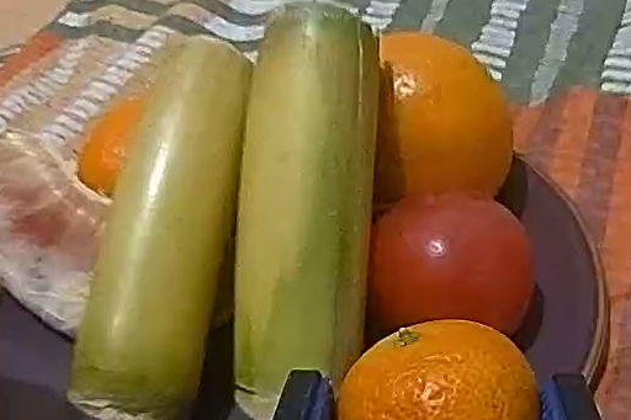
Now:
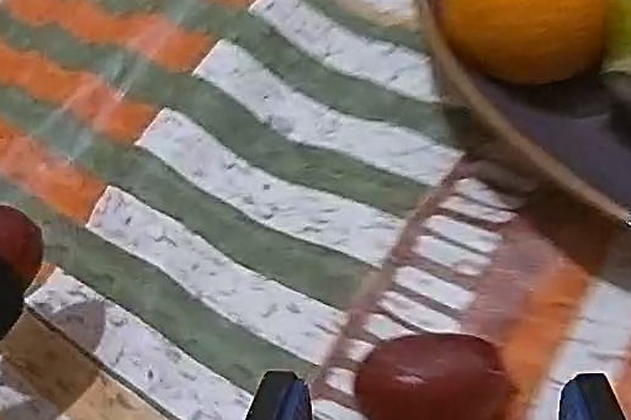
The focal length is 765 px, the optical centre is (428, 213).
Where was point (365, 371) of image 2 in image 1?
out of view
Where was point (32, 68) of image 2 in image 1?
out of view
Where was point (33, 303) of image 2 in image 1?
out of view
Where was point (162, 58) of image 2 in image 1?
out of view
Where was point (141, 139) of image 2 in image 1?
out of view
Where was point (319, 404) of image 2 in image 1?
out of view
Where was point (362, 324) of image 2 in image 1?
out of view
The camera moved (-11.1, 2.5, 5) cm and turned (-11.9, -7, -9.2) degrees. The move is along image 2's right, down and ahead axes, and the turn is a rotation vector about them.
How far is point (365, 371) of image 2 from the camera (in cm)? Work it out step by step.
Match in image 1: out of view, so can't triangulate
Depth by eye ≈ 13.7 cm
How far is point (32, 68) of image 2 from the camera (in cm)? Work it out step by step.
Match in image 1: out of view, so can't triangulate
Depth by eye ≈ 21.1 cm
